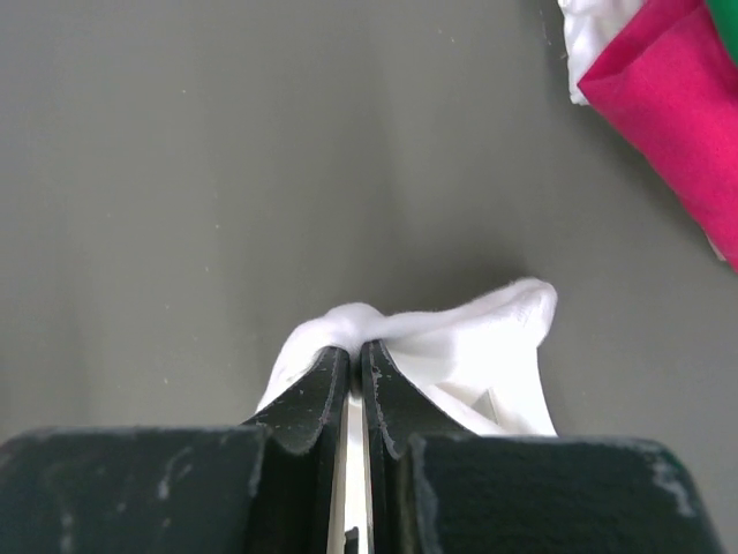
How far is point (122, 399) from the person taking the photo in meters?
0.305

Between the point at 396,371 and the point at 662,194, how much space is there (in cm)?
19.9

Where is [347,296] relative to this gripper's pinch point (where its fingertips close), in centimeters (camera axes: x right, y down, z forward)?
(-0.9, -1.1, 11.8)

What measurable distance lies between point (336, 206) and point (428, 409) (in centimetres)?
19.5

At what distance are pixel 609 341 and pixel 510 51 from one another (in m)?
0.163

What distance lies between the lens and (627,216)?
0.762 ft

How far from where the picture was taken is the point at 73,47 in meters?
0.299

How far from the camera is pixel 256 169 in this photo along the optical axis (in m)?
0.275

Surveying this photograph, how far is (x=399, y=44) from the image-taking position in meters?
0.253

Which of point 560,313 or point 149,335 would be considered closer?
point 560,313

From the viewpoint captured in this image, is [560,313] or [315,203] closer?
[560,313]

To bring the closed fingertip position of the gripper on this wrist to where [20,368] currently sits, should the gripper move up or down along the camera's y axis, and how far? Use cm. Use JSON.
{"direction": "down", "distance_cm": 4.3}

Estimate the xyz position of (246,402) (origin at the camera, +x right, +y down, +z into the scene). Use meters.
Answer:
(-0.077, 0.076, 0.284)

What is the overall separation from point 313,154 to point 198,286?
0.111 meters

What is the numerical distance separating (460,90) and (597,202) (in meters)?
0.095

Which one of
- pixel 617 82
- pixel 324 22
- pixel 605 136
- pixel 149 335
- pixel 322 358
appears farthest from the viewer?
pixel 149 335

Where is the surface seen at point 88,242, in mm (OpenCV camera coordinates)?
(-191, -26, 304)

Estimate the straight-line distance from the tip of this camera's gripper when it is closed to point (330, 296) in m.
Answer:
0.122

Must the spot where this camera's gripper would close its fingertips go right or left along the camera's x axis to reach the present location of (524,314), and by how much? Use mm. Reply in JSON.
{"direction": "right", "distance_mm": 73}

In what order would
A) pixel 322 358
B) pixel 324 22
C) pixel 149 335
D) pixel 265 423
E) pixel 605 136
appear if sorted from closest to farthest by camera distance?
pixel 265 423 → pixel 322 358 → pixel 605 136 → pixel 324 22 → pixel 149 335

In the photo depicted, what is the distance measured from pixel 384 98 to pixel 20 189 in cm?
26.4

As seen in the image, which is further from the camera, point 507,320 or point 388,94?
point 388,94

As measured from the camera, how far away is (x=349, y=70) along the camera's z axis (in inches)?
10.22

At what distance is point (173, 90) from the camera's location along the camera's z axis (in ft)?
0.933

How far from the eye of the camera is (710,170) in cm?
17.6

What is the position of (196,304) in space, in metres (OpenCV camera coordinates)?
(-0.110, 0.015, 0.289)

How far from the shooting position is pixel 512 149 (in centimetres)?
24.3
